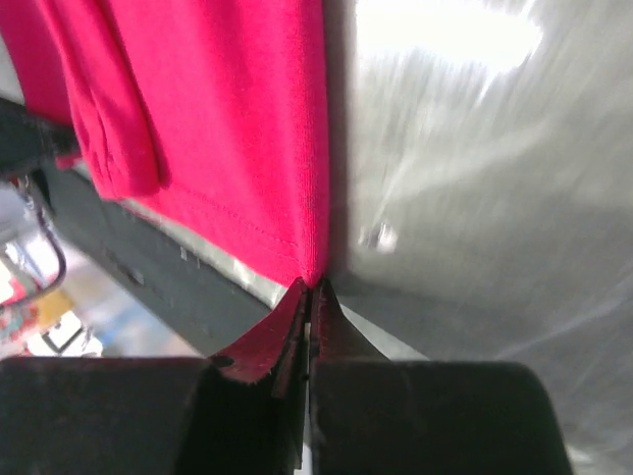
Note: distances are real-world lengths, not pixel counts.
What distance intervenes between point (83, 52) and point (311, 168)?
0.117 m

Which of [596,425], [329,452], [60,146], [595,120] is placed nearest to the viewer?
[329,452]

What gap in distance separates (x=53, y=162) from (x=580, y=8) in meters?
0.353

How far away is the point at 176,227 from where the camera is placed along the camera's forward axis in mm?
219

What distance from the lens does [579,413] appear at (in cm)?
10.3

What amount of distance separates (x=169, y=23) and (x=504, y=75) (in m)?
0.103

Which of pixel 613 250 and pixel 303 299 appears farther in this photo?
pixel 303 299

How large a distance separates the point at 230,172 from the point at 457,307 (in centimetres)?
8.8

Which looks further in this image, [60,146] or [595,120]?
[60,146]

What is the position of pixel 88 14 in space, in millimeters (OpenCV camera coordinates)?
(-83, -81, 147)

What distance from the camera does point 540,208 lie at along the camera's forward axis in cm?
8.1

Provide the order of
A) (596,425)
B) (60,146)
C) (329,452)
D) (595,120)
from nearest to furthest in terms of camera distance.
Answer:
(329,452) < (595,120) < (596,425) < (60,146)

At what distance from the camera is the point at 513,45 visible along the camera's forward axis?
0.228ft

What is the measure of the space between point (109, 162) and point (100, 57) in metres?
0.044

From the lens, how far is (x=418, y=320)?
0.127 m

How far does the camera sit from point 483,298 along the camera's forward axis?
10.4 centimetres

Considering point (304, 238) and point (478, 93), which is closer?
point (478, 93)

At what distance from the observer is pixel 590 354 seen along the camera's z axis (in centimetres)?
9.2

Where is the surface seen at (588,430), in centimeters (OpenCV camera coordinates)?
(7.3, 5.2, 10.4)

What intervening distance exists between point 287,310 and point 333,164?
4.3cm

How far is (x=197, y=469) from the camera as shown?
34mm

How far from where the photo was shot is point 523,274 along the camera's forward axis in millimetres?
92

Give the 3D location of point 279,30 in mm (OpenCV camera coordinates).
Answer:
(-9, -49, 95)
